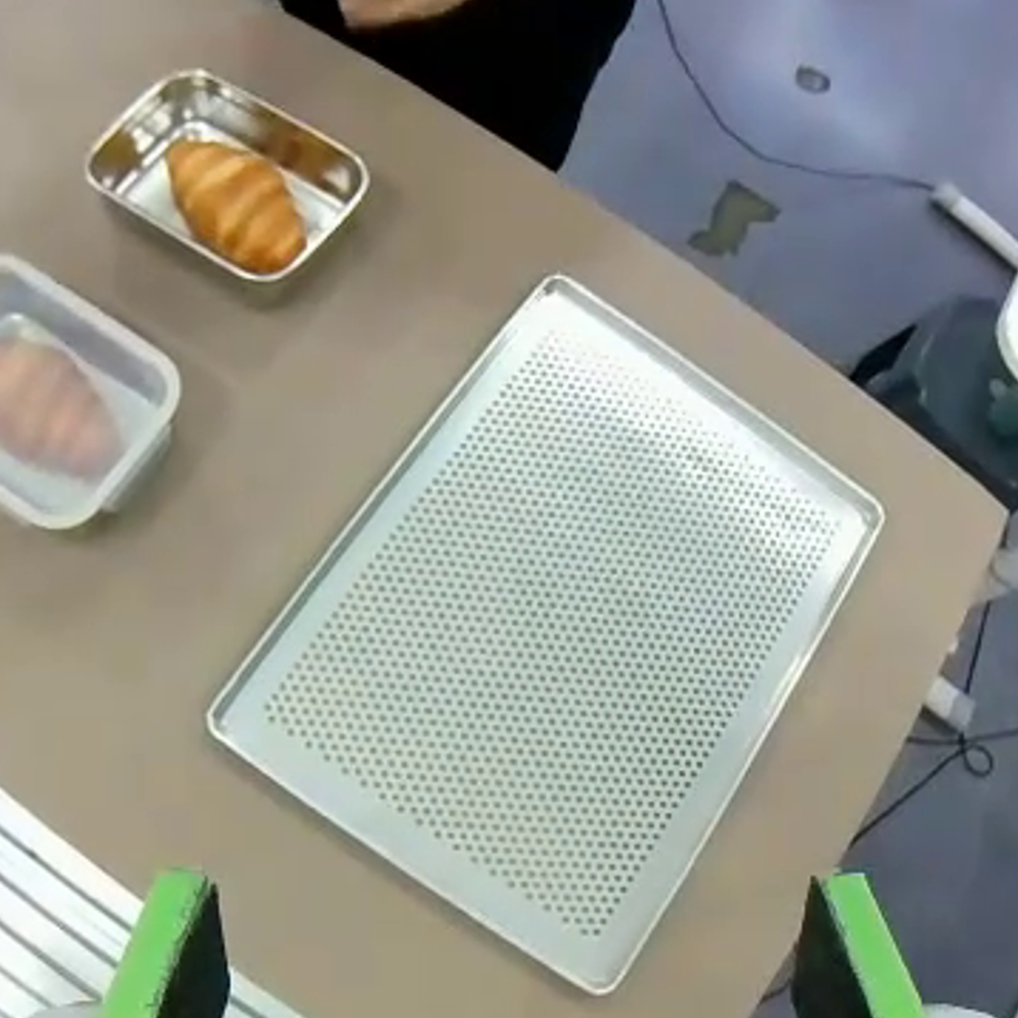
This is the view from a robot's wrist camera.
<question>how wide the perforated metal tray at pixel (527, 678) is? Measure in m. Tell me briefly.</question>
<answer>Around 0.306 m, I'd say.</answer>
